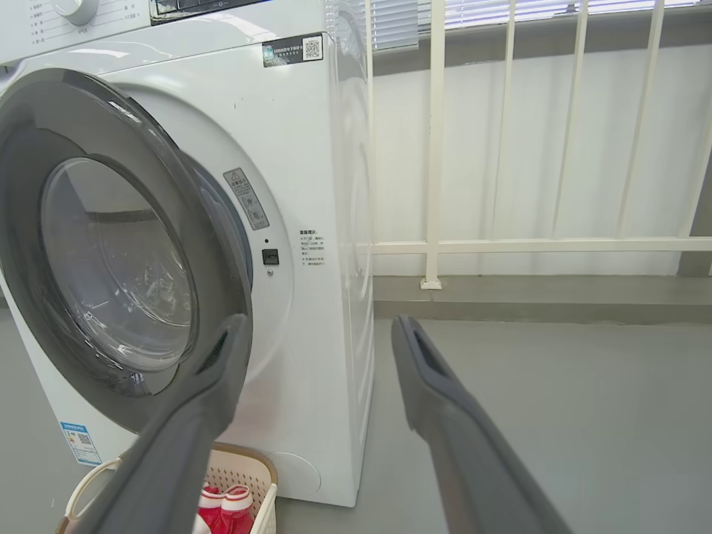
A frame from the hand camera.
depth excess of point <689, 310> over point <102, 302> = 65cm.
farther item, point <710, 422> vs point <500, 303> = Point <500, 303>.
relative depth point <50, 324> wrt point <225, 81> = 10cm.
point <374, 72> camera depth = 125cm.
measured distance point <374, 72> to point <50, 324> = 117cm.
dist point <710, 422> to point <689, 310> = 53cm.
